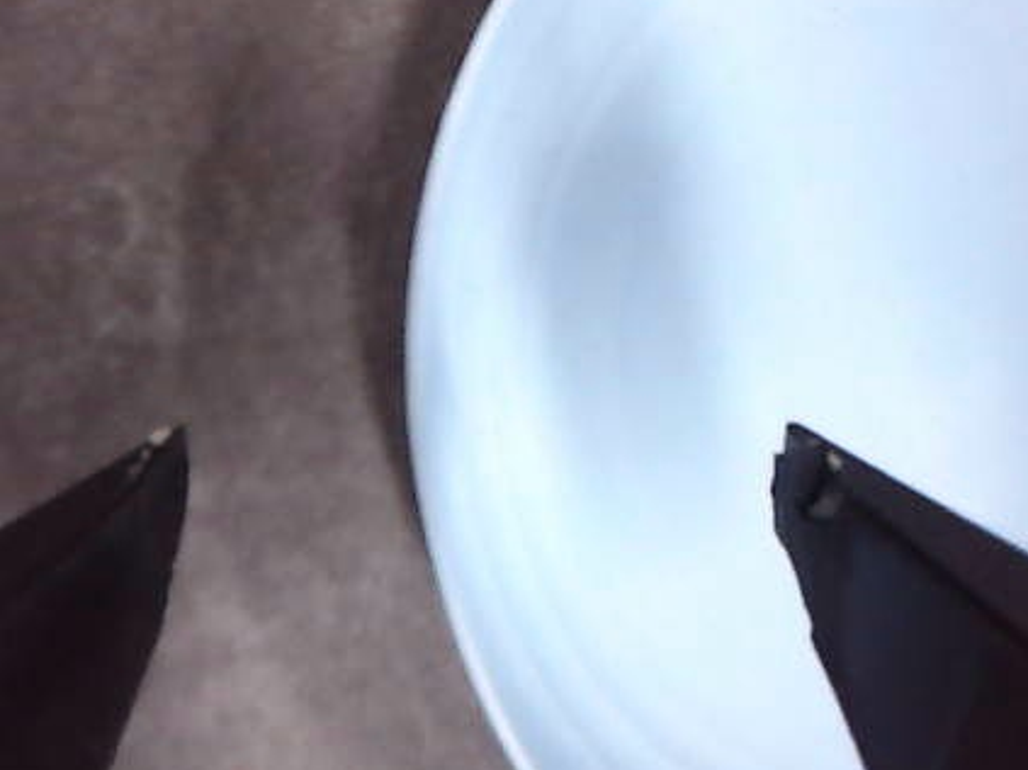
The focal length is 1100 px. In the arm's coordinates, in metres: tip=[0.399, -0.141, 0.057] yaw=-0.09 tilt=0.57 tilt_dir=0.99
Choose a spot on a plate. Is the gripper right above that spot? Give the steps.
Plate: at (844, 117)
Going straight down, the gripper lands at: (429, 488)
Gap right in the image ≈ 0.074 m
Gap up in the image ≈ 0.059 m
Image right, in the arm's axes = (cos(yaw), sin(yaw)) = (cos(-0.09), sin(-0.09)) = (0.996, -0.090)
Image up, in the arm's axes = (-sin(yaw), cos(yaw)) = (0.090, 0.996)
Move = gap right × image right + gap up × image up = 0.074 × (0.996, -0.090) + 0.059 × (0.090, 0.996) = (0.079, 0.052) m
Goal = tip + move = (0.399, -0.141) + (0.079, 0.052) = (0.478, -0.089) m
Length of the move = √(0.079² + 0.052²) = 0.095 m
Lined up (within 0.02 m)? 0.095 ≥ 0.02, so no
